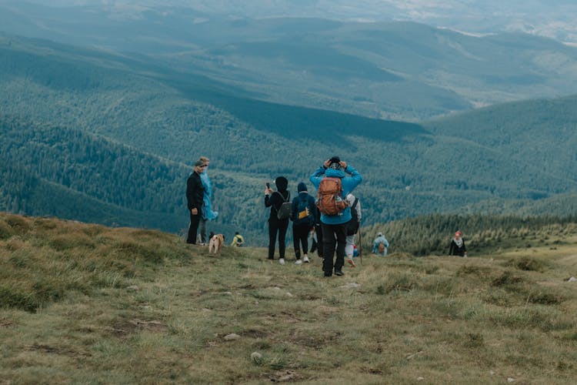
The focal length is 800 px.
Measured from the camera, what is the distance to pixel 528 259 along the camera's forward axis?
2995 centimetres

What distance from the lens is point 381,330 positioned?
14.5 metres

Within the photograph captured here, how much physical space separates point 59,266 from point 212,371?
7320mm

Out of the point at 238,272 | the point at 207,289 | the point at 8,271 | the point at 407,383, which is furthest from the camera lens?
the point at 238,272

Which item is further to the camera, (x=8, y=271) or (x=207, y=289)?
(x=207, y=289)

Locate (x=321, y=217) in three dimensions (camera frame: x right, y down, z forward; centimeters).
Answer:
(90, 68, 2167)

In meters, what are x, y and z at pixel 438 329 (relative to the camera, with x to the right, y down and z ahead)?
(2.72, 2.49, 14.59)

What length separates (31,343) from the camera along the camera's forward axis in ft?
40.6

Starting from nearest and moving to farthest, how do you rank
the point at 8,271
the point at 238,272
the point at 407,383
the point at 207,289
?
1. the point at 407,383
2. the point at 8,271
3. the point at 207,289
4. the point at 238,272

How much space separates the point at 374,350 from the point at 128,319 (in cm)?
461

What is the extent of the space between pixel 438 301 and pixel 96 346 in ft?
24.9

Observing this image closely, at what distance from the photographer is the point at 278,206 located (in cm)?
2620

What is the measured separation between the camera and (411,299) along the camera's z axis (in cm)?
1719

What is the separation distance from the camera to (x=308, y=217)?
2598 centimetres

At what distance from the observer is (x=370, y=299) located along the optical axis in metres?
18.1

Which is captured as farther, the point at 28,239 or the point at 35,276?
the point at 28,239

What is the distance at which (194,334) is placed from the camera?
45.4 feet

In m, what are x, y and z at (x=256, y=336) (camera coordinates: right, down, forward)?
(-0.56, 2.55, 14.16)

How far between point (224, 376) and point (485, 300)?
24.9 feet

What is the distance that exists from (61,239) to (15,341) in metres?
9.50

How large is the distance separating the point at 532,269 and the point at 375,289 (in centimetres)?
1153

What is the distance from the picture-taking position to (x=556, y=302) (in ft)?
56.9

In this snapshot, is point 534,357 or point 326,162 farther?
point 326,162
